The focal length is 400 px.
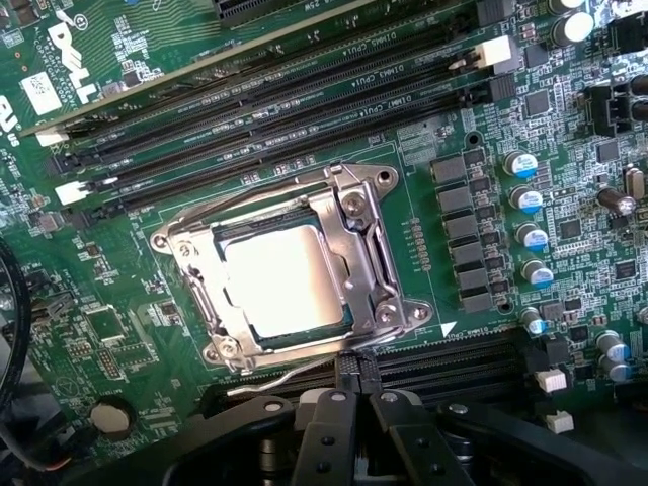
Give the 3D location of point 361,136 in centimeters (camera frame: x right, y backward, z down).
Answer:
(1.3, -13.7, -3.8)

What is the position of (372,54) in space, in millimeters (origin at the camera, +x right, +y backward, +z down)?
(16, -128, -62)

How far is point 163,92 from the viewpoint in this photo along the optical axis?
0.124 meters

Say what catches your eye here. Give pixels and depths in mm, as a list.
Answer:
- thin lever (277, 383): 179 mm
- cpu (287, 278): 154 mm

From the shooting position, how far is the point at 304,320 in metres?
0.160

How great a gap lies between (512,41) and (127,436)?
237mm

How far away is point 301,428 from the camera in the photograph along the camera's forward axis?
10.1cm

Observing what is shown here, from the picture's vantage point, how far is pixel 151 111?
0.466 feet

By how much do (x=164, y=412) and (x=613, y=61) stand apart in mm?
233

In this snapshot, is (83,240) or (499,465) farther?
(83,240)

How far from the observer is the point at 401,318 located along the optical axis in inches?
6.20

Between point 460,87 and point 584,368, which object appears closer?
point 460,87

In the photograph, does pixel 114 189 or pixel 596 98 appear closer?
pixel 596 98

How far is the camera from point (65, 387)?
0.201m

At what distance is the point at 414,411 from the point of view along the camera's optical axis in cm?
10.1

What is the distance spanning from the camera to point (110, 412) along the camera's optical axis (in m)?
0.195

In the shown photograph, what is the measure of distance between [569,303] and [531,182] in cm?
5.1

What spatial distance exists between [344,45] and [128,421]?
196mm
